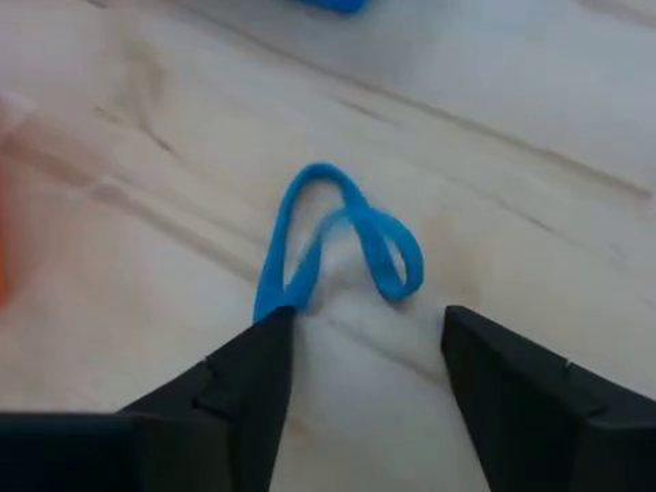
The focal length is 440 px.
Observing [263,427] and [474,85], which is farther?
[474,85]

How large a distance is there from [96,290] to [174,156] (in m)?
0.04

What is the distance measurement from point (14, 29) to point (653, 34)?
0.644ft

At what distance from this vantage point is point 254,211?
0.386ft

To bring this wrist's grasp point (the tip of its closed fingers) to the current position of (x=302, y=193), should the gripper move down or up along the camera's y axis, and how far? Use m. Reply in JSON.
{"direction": "up", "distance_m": 0.033}

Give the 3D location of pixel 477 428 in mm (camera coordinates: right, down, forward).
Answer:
(30, 36, 88)

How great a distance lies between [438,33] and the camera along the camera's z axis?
132 millimetres

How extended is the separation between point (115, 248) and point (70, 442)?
9.1cm

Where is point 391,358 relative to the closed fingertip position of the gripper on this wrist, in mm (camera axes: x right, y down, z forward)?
(4, 7, -5)

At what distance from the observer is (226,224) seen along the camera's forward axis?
0.12 m

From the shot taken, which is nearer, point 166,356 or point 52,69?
point 166,356

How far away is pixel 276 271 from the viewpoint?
11.1 centimetres

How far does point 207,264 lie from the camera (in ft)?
0.37

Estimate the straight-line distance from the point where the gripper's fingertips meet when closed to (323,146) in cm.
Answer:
4.9

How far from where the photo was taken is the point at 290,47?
0.440 feet

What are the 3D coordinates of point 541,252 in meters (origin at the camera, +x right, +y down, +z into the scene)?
(0.053, 0.002, 0.109)

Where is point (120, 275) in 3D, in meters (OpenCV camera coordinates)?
(-0.054, 0.008, 0.114)

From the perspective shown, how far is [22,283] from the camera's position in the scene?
0.379ft

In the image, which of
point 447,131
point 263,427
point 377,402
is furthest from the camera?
point 447,131

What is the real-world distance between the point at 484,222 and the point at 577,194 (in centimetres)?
2.5

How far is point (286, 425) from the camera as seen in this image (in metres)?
0.10

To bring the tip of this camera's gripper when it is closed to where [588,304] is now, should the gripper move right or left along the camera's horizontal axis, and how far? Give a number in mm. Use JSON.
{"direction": "right", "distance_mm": 51}

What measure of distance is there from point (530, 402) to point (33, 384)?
11.0cm

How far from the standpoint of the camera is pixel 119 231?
118 mm

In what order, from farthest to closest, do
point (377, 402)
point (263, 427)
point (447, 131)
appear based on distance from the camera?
point (447, 131) > point (377, 402) > point (263, 427)

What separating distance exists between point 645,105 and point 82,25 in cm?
17.0
